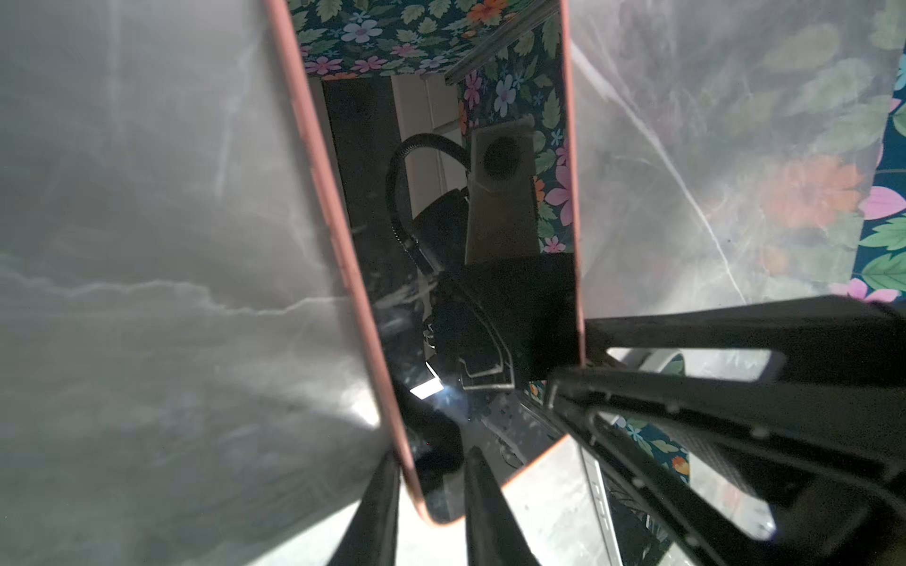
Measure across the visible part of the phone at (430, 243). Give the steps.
Real size ≈ 6.9 cm
Opposite edges: (340, 266), (576, 208)
Size in the image = √((576 - 340)² + (266 - 208)²) = 243 px
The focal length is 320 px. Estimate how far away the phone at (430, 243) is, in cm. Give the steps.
Depth = focal length · real size / size in the image = 320 · 6.9 / 243 = 9.1 cm
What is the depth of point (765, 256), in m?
0.220
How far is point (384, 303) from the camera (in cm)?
8.4
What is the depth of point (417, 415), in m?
0.093
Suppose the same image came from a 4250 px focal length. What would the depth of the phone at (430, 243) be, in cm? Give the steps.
Depth = focal length · real size / size in the image = 4250 · 6.9 / 243 = 120.7 cm
